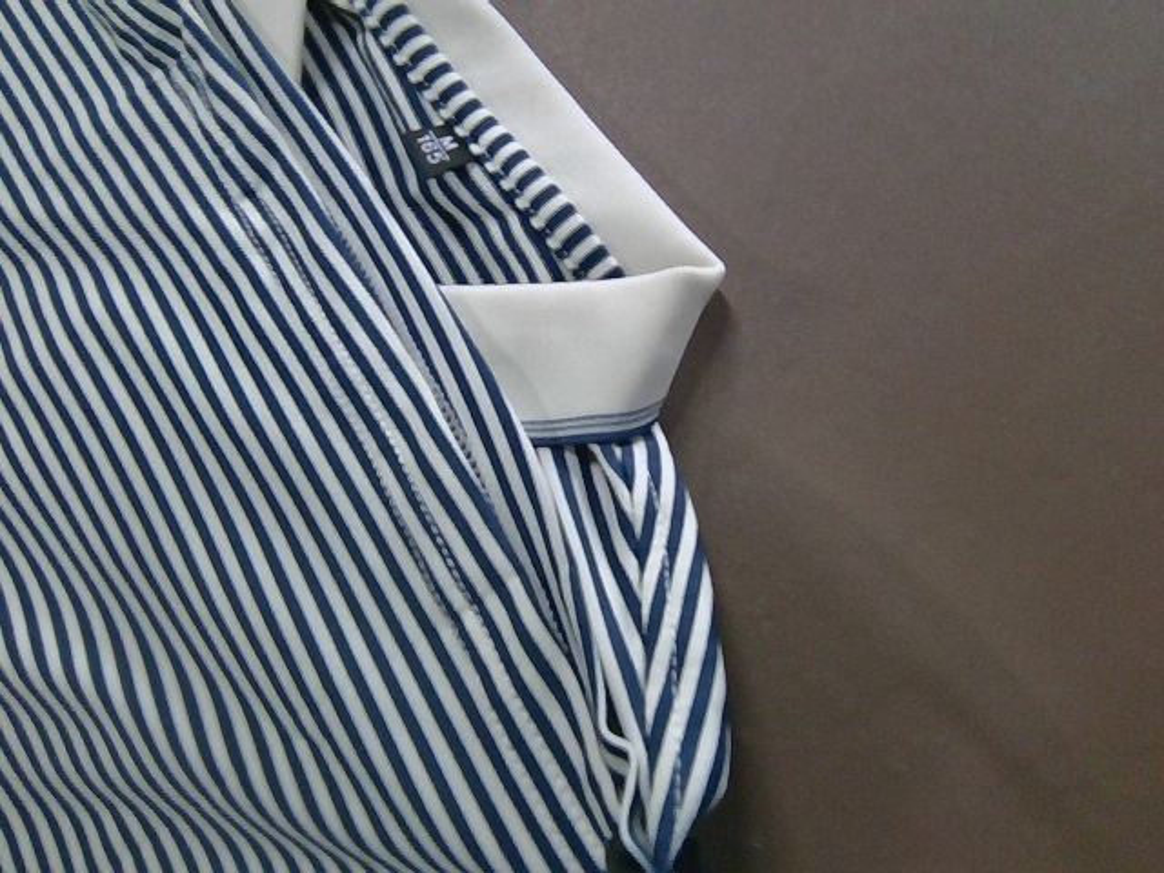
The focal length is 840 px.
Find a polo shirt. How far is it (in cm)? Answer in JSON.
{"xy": [357, 586], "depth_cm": 20.0}
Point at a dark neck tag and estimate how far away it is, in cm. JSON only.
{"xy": [439, 150], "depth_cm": 22.2}
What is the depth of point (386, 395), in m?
0.203
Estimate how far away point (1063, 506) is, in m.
0.194
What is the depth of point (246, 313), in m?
0.214
